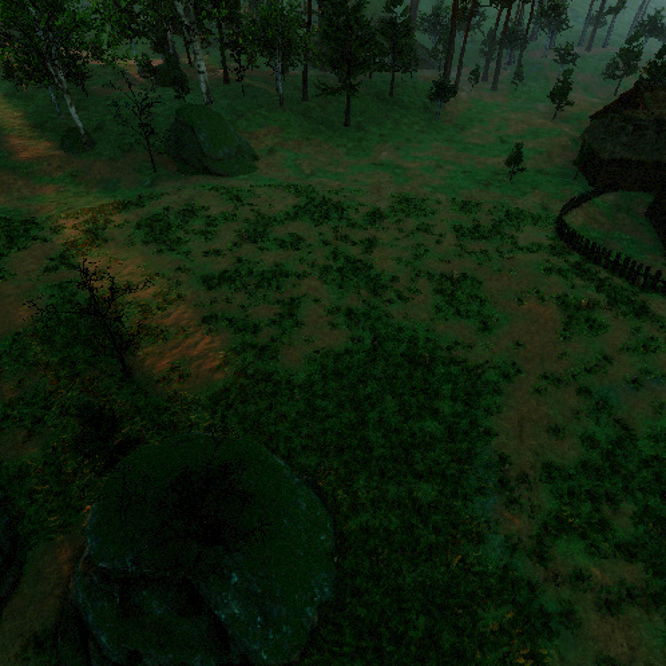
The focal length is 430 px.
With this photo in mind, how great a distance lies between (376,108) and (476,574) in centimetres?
5240

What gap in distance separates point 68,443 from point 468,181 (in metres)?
37.1

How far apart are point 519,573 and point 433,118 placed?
52.7 m

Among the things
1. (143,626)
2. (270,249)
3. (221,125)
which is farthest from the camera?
(221,125)

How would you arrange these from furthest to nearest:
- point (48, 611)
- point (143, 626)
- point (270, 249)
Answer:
point (270, 249)
point (48, 611)
point (143, 626)

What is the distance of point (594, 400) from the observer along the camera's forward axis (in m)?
18.6

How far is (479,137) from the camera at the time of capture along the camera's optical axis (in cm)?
4865

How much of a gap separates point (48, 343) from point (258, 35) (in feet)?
133

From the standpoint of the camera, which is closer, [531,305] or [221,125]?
[531,305]

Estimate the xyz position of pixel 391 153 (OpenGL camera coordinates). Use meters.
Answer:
(6.41, 19.59, -44.77)

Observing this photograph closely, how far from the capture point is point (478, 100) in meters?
58.4

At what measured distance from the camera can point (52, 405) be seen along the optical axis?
1902cm

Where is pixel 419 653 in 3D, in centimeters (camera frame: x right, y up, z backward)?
(253, -910, -1270)

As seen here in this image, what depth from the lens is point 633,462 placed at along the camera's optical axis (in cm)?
1646

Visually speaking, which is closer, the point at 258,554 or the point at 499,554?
the point at 258,554

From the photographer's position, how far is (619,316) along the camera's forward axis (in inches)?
843

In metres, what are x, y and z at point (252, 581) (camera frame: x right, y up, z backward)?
(-2.22, -7.00, -12.94)

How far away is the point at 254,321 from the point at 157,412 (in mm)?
6779

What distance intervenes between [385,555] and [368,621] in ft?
6.22

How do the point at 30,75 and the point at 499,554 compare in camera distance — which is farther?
the point at 30,75

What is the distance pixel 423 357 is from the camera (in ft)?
70.3

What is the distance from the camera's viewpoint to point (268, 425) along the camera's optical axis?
18170 mm

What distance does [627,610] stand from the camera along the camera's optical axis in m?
12.7
